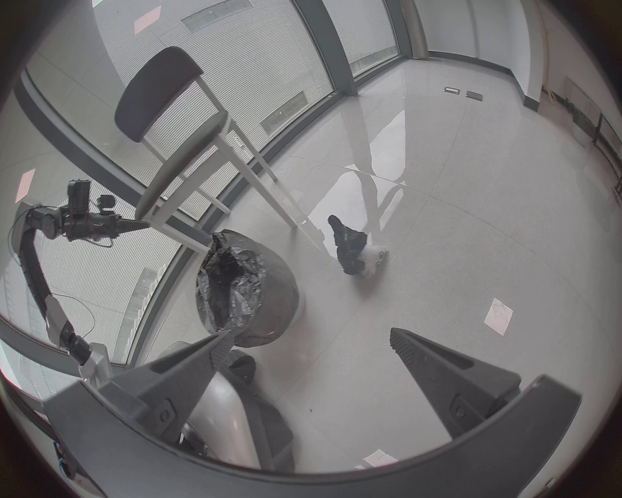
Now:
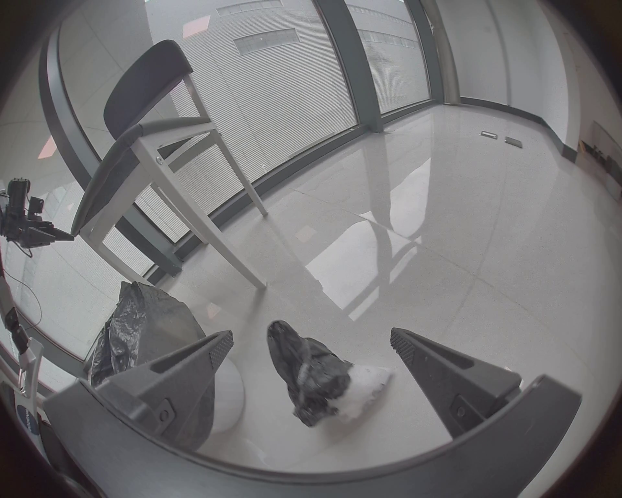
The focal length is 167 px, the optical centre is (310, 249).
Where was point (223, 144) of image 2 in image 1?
[238, 127]
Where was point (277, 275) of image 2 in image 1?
[303, 215]
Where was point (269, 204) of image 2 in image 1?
[275, 170]
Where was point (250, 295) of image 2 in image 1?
[288, 232]
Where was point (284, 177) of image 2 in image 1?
[281, 147]
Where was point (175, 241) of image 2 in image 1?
[198, 219]
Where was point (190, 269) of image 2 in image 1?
hidden
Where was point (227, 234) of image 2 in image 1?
[246, 200]
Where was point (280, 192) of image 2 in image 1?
[281, 159]
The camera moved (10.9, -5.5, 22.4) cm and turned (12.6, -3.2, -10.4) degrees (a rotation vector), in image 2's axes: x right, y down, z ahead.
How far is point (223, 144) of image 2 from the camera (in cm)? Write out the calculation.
In image 1: (238, 127)
Lens distortion: too large to triangulate
Depth ≈ 47.2 cm
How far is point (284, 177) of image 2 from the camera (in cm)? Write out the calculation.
In image 1: (281, 147)
Lens distortion: too large to triangulate
Depth ≈ 85.6 cm
